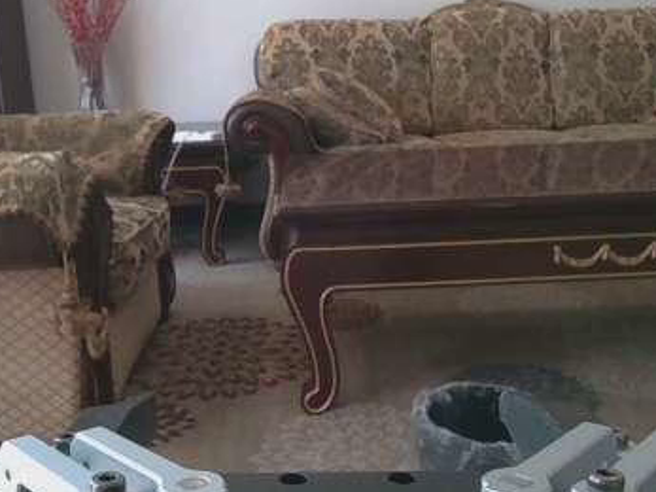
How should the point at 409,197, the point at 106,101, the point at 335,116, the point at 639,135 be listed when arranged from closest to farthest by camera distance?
the point at 409,197 → the point at 335,116 → the point at 639,135 → the point at 106,101

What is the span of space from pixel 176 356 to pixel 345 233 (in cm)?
74.4

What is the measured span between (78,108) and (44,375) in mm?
2317

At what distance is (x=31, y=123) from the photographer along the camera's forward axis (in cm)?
219.1

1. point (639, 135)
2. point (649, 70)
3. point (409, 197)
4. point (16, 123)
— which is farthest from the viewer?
point (649, 70)

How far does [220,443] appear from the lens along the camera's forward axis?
1.641 meters

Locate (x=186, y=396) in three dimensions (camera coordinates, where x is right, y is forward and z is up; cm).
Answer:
(-35.9, 187.2, -38.0)

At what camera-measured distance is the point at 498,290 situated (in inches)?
101.14

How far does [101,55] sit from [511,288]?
210.1 cm

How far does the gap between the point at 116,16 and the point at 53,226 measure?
7.818ft

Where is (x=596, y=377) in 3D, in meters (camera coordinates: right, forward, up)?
(0.673, 1.908, -0.330)

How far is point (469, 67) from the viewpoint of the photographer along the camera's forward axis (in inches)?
129.52

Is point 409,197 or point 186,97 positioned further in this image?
point 186,97

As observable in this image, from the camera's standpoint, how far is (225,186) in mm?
2839

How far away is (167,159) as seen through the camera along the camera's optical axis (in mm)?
2310

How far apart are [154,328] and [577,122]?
210.5 cm

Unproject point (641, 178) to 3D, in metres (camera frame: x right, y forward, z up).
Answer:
(0.728, 1.764, 0.157)

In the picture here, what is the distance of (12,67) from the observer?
129.17 inches

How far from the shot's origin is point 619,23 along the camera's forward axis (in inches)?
129.28

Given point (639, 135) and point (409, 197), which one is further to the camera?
point (639, 135)

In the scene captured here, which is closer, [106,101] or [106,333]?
[106,333]

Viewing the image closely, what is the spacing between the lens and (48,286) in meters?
1.409

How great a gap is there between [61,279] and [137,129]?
2.845 ft
